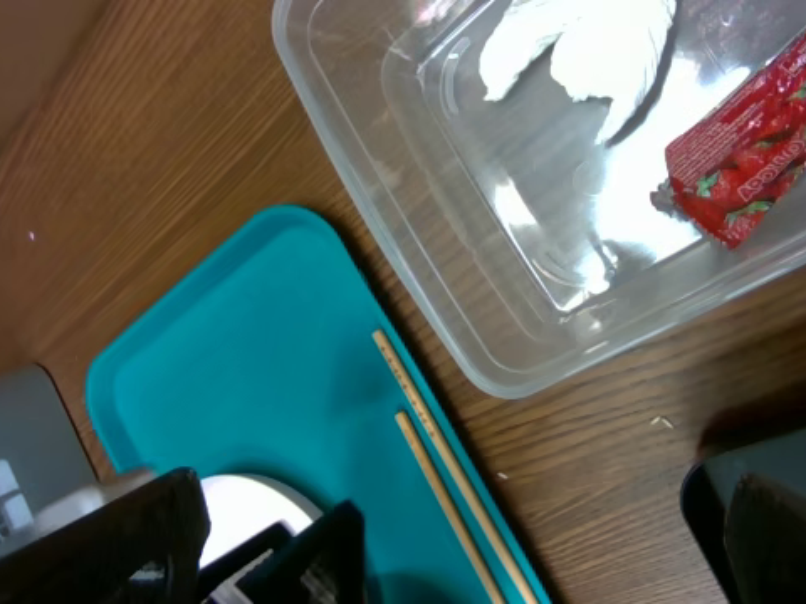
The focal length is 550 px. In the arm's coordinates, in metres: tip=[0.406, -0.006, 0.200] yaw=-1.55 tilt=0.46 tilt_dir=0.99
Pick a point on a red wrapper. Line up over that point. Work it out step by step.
Red wrapper: pixel (739, 158)
Spot straight below the gripper: (614, 303)
Gap right in the picture ≈ 0.049 m
Gap up in the picture ≈ 0.070 m
Picture right, in the arm's axes = (cos(yaw), sin(yaw)) = (cos(-1.55), sin(-1.55)) = (0.021, -1.000)
Picture up, in the arm's axes = (-sin(yaw), cos(yaw)) = (1.000, 0.021)
Move = gap right * picture right + gap up * picture up = 0.049 * (0.021, -1.000) + 0.070 * (1.000, 0.021) = (0.071, -0.048) m
New position = tip + move = (0.406, -0.006) + (0.071, -0.048) = (0.477, -0.054) m
Length of the move = sqrt(0.071^2 + (-0.048)^2) = 0.086 m
Lined up to begin with (within 0.02 m)? 0.086 >= 0.02, so no
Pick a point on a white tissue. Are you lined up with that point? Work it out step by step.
White tissue: pixel (608, 34)
Spot straight below the gripper: (614, 303)
Gap right in the picture ≈ -0.005 m
Gap up in the picture ≈ 0.125 m
Picture right, in the arm's axes = (cos(yaw), sin(yaw)) = (cos(-1.55), sin(-1.55)) = (0.021, -1.000)
Picture up, in the arm's axes = (-sin(yaw), cos(yaw)) = (1.000, 0.021)
Move = gap right * picture right + gap up * picture up = -0.005 * (0.021, -1.000) + 0.125 * (1.000, 0.021) = (0.125, 0.008) m
New position = tip + move = (0.406, -0.006) + (0.125, 0.008) = (0.531, 0.002) m
Length of the move = sqrt(0.125^2 + 0.008^2) = 0.125 m
Lined up (within 0.02 m)? 0.125 >= 0.02, so no
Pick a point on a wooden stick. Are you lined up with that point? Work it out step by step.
Wooden stick: pixel (410, 391)
Spot straight below the gripper: (614, 303)
Gap right in the picture ≈ -0.117 m
Gap up in the picture ≈ -0.062 m
Picture right, in the arm's axes = (cos(yaw), sin(yaw)) = (cos(-1.55), sin(-1.55)) = (0.021, -1.000)
Picture up, in the arm's axes = (-sin(yaw), cos(yaw)) = (1.000, 0.021)
Move = gap right * picture right + gap up * picture up = -0.117 * (0.021, -1.000) + (-0.062) * (1.000, 0.021) = (-0.064, 0.116) m
New position = tip + move = (0.406, -0.006) + (-0.064, 0.116) = (0.342, 0.110) m
Length of the move = sqrt((-0.064)^2 + 0.116^2) = 0.132 m
Lined up (within 0.02 m)? 0.132 >= 0.02, so no
